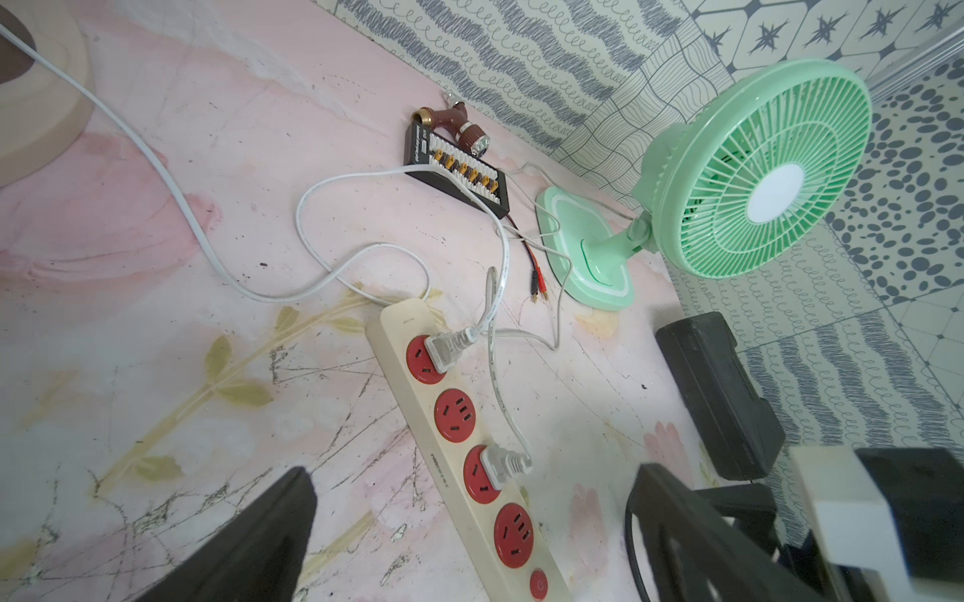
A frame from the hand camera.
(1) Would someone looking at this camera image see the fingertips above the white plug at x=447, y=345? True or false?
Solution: false
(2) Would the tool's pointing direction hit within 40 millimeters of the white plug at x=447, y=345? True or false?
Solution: false
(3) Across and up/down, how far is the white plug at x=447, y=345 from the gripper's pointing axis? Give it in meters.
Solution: left: 0.02, down: 0.06
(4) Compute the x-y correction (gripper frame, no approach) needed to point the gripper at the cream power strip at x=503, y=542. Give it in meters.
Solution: right: 0.02, down: 0.17
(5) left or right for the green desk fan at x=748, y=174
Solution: right
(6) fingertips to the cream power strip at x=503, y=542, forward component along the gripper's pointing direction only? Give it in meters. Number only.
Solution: 0.08
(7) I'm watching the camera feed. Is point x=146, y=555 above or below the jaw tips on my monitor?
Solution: below
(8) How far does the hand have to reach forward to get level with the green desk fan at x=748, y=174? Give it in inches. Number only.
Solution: 11
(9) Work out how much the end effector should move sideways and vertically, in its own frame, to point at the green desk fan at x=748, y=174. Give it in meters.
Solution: right: 0.27, up: 0.04
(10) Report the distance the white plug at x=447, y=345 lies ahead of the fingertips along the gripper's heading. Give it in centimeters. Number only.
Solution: 14
